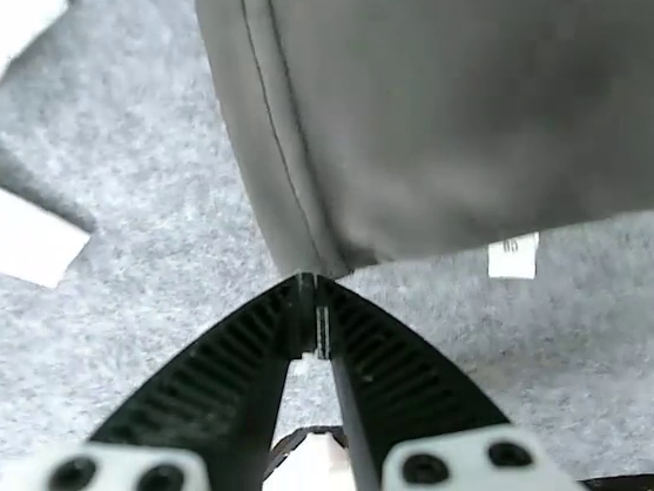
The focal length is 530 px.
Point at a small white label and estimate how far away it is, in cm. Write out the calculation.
Position in the image: (512, 256)
Edges: (487, 255), (535, 255)
Size in pixels = 535 - 487 = 48 px
Actual size ≈ 1.7 cm
Distance from the camera = focal length · actual size / size in pixels = 530 · 1.7 / 48 = 18.8 cm
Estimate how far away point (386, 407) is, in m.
0.087
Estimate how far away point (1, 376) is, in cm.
21.3
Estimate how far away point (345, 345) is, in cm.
10.3
